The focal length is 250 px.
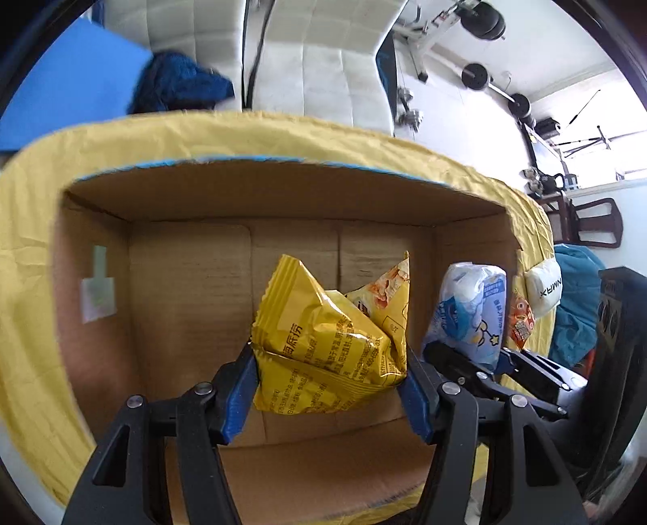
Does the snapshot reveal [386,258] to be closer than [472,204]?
No

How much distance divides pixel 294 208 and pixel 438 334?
0.453 feet

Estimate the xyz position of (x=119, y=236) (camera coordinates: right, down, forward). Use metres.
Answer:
(-0.167, -0.031, 0.150)

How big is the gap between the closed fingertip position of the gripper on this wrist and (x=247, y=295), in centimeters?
10.2

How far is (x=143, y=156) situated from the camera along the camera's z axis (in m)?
0.168

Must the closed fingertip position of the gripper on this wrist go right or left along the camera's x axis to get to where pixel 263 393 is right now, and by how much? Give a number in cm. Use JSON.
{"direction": "left", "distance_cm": 2.7}

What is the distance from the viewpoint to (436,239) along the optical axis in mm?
258

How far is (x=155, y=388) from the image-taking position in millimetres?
179

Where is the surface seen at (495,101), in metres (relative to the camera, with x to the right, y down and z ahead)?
(1.650, -1.667, 1.530)

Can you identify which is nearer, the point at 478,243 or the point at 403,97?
the point at 478,243

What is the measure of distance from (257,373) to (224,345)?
122mm

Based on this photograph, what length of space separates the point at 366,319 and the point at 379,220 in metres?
0.154

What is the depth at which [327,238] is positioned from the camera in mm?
226

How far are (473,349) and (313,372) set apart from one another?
106 mm

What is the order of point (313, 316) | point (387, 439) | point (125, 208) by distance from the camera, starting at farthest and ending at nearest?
point (387, 439)
point (125, 208)
point (313, 316)

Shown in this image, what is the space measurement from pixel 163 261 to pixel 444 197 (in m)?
0.230

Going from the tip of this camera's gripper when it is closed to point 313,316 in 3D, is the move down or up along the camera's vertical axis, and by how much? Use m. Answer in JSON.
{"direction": "up", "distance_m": 0.019}

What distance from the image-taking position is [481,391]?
0.105 m

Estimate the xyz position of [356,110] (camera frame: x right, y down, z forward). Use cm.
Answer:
(9.0, -45.9, 58.2)

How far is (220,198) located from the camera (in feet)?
0.492

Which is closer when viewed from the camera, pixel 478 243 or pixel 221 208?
pixel 221 208

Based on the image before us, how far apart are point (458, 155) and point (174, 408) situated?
168.3cm

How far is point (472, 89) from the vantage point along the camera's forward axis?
134.2 cm

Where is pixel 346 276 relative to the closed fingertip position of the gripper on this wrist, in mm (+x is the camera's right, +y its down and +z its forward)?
(21, -33, 103)

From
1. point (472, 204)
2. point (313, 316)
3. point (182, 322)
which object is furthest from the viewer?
point (182, 322)

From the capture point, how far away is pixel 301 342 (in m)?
0.092

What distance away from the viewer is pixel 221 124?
19.4 cm
